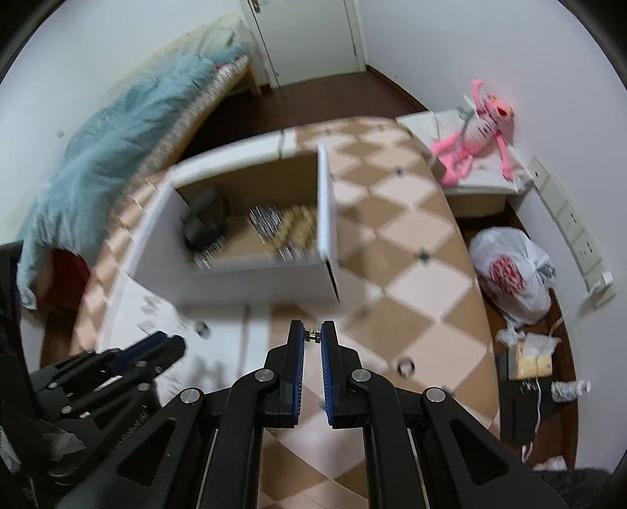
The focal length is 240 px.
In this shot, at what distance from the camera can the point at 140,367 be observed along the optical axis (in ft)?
0.36

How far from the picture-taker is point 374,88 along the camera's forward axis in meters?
1.44

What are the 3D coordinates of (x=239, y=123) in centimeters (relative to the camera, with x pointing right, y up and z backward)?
(-53.2, 104.8, -150.6)

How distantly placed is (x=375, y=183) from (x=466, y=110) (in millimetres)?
747

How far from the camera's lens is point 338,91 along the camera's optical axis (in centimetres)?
150.2

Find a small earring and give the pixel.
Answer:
(312,333)

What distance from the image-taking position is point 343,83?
5.218ft

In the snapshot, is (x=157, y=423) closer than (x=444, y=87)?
Yes

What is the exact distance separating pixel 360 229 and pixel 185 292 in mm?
173

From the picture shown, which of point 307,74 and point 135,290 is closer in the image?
point 135,290

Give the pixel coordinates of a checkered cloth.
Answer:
(392, 235)

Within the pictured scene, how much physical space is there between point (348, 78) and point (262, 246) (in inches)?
88.37

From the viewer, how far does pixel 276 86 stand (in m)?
1.85

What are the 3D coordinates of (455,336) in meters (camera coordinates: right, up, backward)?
(0.111, -0.054, -0.157)

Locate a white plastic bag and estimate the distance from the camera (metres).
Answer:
(513, 275), 0.401 metres

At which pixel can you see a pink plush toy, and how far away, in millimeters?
(478,133), 520 millimeters

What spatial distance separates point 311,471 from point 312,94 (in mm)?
2078

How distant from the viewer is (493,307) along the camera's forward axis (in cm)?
53.0

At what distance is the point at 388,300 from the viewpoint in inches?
7.32

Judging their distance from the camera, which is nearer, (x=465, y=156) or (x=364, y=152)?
(x=364, y=152)

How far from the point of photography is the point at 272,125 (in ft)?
4.43
